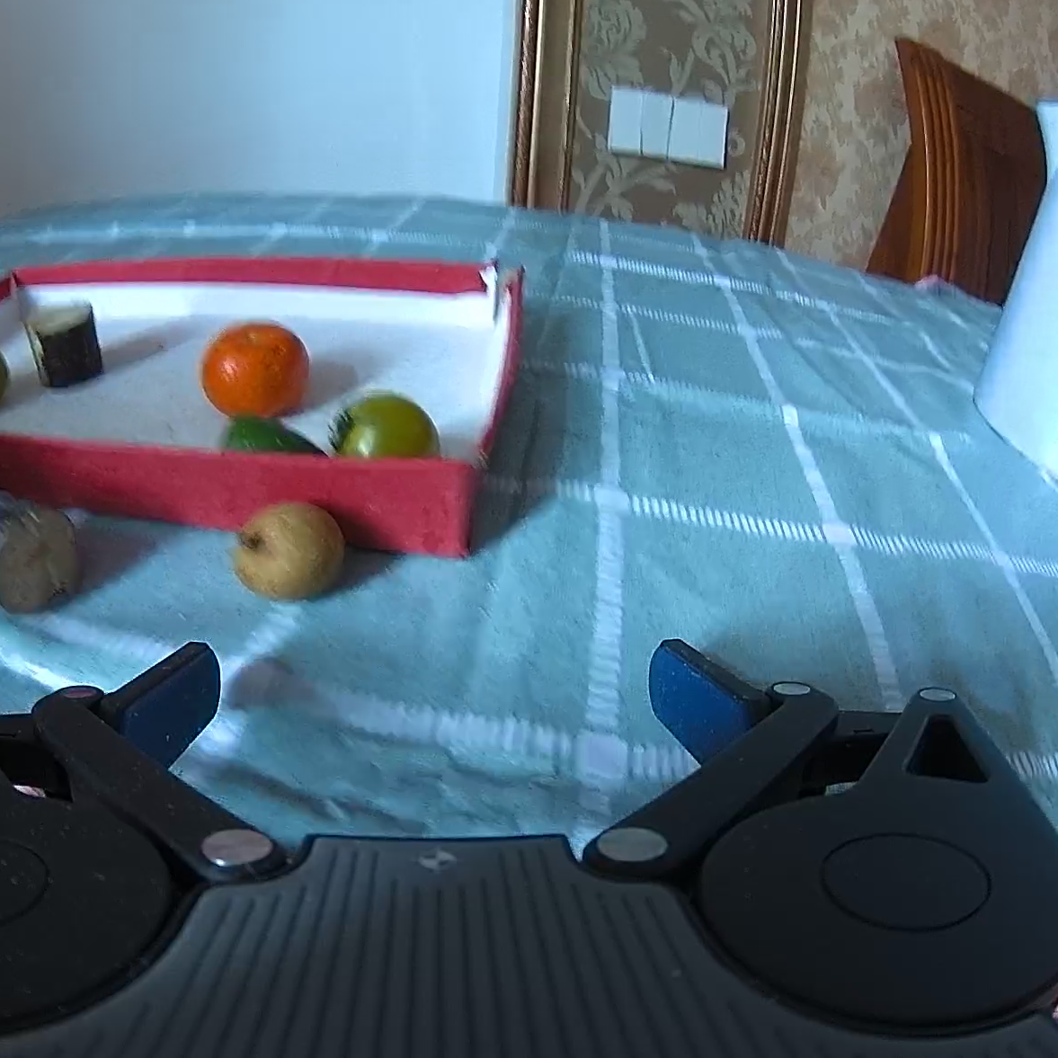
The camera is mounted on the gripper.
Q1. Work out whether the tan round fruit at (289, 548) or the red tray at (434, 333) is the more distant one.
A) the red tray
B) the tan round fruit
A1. A

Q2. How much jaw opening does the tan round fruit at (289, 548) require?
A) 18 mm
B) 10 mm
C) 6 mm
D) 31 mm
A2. D

